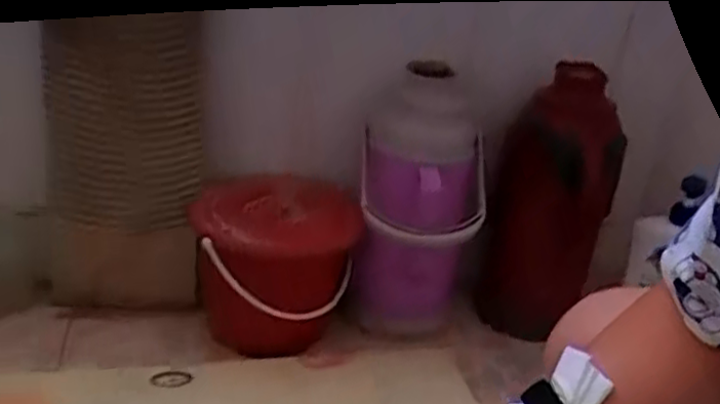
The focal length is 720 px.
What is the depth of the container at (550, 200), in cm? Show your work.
Edge pixels: (585, 61), (520, 339)
Real size: about 38.8 cm
Size in the image = sqrt((585 - 520)^2 + (339 - 61)^2) = 285 px
Depth = focal length * real size / size in the image = 720 * 38.8 / 285 = 98.0 cm
